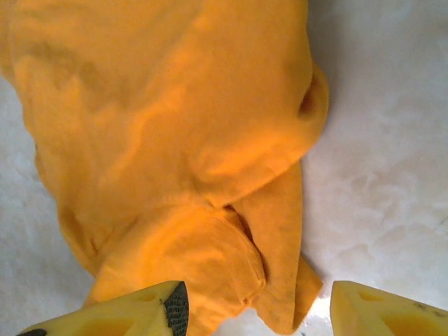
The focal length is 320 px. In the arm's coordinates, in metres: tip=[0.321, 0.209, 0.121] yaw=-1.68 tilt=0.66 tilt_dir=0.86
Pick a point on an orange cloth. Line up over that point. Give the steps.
Orange cloth: pixel (173, 97)
Going straight down, the gripper lands at: (357, 222)
Offset right in the picture ~ -0.117 m
Offset up in the picture ~ 0.078 m
Picture right, in the arm's axes = (cos(yaw), sin(yaw)) = (cos(-1.68), sin(-1.68)) = (-0.109, -0.994)
Picture up, in the arm's axes = (-sin(yaw), cos(yaw)) = (0.994, -0.109)
Move = offset right * picture right + offset up * picture up = -0.117 * (-0.109, -0.994) + 0.078 * (0.994, -0.109) = (0.090, 0.108) m
Target = tip + move = (0.321, 0.209) + (0.090, 0.108) = (0.411, 0.317) m
Length of the move = sqrt(0.090**2 + 0.108**2) = 0.141 m
Lined up to begin with (within 0.02 m)? 0.141 >= 0.02, so no
